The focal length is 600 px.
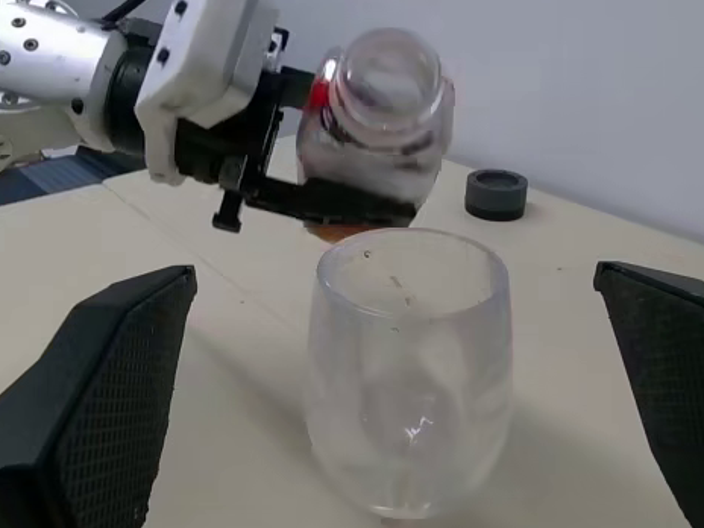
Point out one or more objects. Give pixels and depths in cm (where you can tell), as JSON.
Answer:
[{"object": "dark round lid", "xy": [496, 190], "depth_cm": 61.9}, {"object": "wine glass", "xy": [408, 364]}, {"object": "drink", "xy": [383, 155], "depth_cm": 22.8}]

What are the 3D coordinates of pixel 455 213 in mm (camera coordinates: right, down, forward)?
(111, -55, 646)

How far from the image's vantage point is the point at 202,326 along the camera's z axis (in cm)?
44.4

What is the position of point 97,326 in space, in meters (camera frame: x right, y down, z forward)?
(-0.031, 0.008, 0.072)

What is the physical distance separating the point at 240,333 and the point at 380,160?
243 mm

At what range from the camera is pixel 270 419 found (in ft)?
1.198

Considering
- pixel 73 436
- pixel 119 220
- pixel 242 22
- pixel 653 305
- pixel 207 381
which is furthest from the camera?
pixel 119 220

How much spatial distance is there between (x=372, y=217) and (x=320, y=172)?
2.9 centimetres

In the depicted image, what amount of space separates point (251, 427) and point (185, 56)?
230 millimetres

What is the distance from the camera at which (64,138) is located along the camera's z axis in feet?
0.895

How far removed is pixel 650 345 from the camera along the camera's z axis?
0.089 m

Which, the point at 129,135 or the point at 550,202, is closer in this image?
the point at 129,135

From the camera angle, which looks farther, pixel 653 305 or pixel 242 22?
pixel 242 22

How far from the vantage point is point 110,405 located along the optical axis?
6.8 centimetres

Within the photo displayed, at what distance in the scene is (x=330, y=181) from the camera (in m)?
0.245

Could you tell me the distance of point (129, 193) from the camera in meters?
0.674

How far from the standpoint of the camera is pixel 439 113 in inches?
8.70

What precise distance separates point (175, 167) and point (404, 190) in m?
0.100
